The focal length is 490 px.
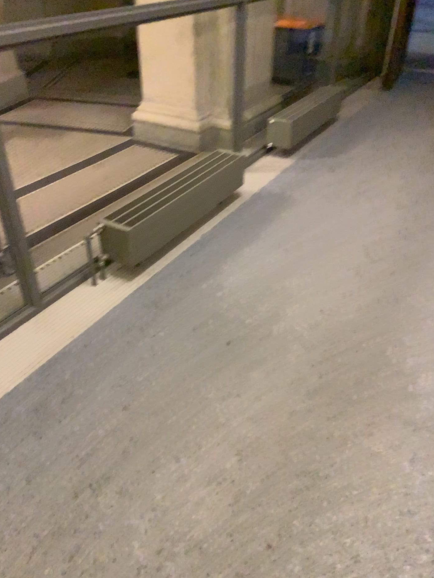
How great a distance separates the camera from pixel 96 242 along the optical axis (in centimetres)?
250

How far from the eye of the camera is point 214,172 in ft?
9.28

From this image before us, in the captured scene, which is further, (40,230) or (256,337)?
(40,230)

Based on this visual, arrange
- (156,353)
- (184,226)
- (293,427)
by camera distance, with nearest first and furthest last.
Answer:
(293,427), (156,353), (184,226)

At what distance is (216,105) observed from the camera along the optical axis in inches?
161

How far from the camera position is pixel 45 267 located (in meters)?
2.51

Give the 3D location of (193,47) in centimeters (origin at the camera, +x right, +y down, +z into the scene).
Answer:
(-19, -191, 386)

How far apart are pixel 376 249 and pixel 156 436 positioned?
1639mm

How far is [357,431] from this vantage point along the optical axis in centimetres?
171

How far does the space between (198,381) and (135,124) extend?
307 cm

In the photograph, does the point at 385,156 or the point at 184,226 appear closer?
the point at 184,226

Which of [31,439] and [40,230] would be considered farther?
[40,230]

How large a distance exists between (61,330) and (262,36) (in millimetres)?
2984

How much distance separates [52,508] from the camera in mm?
1484

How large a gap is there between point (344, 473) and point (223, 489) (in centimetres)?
39

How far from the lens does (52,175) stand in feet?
11.4

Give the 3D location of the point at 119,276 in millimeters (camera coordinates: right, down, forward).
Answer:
(-489, -61, 2457)

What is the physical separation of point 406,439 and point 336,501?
1.18ft

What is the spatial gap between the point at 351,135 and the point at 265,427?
3.25 meters

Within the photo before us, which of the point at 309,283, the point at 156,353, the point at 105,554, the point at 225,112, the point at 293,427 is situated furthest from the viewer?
the point at 225,112

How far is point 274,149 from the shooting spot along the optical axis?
3.79 metres

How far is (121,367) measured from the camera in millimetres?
1955

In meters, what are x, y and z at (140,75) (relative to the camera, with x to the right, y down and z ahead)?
(-0.66, -1.83, 4.18)
